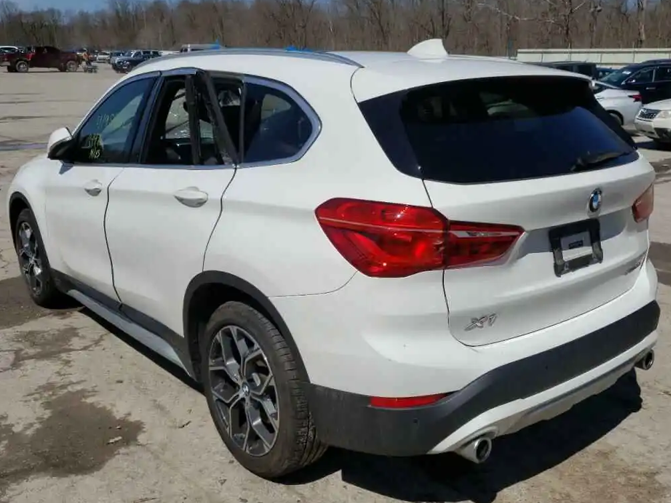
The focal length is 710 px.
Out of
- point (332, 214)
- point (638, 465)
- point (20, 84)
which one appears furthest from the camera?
point (20, 84)

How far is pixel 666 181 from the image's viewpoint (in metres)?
11.5

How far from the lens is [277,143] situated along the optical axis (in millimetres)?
3043

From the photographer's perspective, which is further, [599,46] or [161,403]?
[599,46]

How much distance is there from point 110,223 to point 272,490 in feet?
5.87

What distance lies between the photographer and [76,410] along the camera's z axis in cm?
393

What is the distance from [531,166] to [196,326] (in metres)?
1.73

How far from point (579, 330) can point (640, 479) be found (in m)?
0.87

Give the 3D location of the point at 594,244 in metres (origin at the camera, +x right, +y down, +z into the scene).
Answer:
(1.10, -0.03, 2.98)

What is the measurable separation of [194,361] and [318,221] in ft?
4.10

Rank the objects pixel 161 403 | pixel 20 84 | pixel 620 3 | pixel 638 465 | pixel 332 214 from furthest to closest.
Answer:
pixel 620 3, pixel 20 84, pixel 161 403, pixel 638 465, pixel 332 214

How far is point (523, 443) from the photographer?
11.5 ft

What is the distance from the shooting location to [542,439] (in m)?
3.55

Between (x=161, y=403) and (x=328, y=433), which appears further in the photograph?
(x=161, y=403)

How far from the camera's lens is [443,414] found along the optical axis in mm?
2540

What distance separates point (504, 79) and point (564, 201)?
24.1 inches

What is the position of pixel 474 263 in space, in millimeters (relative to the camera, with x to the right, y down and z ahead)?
(501, 45, 2550)

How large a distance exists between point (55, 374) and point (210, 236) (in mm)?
1913

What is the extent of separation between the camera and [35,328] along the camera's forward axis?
5142 millimetres

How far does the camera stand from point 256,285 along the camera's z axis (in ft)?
9.44

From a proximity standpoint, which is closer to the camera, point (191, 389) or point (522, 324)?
point (522, 324)

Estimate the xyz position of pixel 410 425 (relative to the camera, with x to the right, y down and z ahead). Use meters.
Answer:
(0.28, 0.64, 2.57)

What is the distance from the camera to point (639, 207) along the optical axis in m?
3.24
